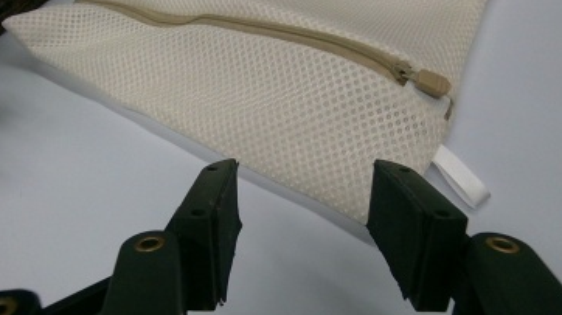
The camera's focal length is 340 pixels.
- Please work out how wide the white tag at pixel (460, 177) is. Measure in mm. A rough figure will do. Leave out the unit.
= 13
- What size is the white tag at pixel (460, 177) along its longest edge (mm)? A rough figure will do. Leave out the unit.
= 31
